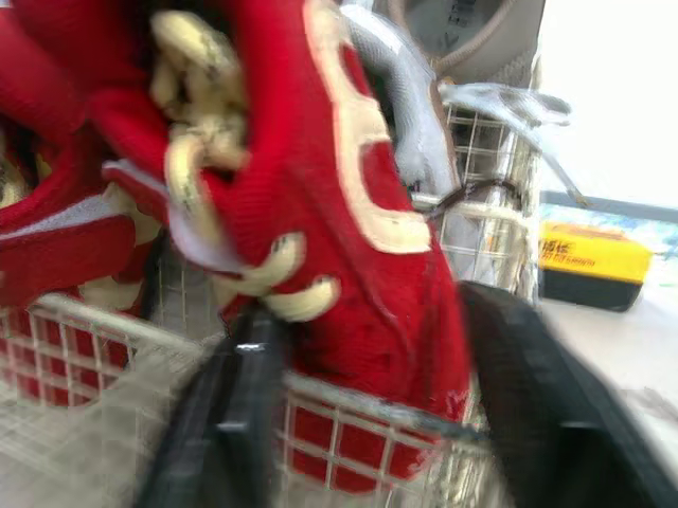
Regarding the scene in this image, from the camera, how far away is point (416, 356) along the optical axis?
95 mm

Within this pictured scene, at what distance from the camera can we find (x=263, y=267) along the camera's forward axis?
0.233 ft

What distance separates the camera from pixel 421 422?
87mm

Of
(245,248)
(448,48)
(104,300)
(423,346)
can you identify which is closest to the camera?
(245,248)

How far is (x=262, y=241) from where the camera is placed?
67 mm

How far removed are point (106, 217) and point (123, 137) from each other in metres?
0.056

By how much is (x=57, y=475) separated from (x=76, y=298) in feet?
0.318

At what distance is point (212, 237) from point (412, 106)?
0.089m

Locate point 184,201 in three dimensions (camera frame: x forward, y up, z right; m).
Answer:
(0.067, 0.009, -0.024)

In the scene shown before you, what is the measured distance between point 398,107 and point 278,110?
7.5 centimetres

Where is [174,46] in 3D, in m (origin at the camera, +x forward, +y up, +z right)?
(0.069, 0.035, -0.027)

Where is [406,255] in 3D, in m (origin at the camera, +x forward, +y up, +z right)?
(0.091, 0.000, 0.015)

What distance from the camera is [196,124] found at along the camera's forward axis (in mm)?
75

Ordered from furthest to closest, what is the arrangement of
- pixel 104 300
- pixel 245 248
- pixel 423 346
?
1. pixel 104 300
2. pixel 423 346
3. pixel 245 248

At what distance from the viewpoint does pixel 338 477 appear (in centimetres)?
11.2

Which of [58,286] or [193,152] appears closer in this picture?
[193,152]

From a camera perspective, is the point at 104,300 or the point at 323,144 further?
the point at 104,300

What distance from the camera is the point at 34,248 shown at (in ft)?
0.373

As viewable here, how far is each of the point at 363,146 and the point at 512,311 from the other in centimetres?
4.5

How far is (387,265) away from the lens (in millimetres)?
87

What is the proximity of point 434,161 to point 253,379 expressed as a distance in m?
0.092

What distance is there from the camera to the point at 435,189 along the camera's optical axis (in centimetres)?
13.1
